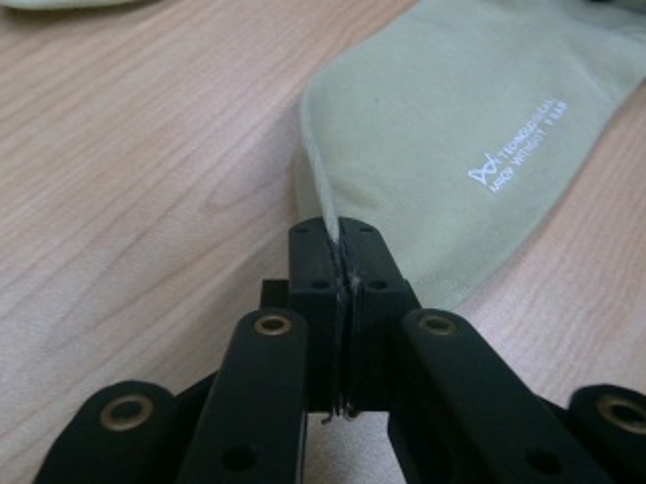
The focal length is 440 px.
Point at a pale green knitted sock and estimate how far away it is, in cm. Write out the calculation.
Position in the image: (457, 113)
Edges: (388, 28), (563, 188)
Size in the image = sqrt((563 - 388)^2 + (188 - 28)^2) = 237 px
Physical size ≈ 7.3 cm
Distance from the camera = focal length * physical size / size in the image = 440 * 7.3 / 237 = 13.6 cm
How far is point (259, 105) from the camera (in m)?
0.132
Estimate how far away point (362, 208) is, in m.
0.108
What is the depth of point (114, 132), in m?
0.123
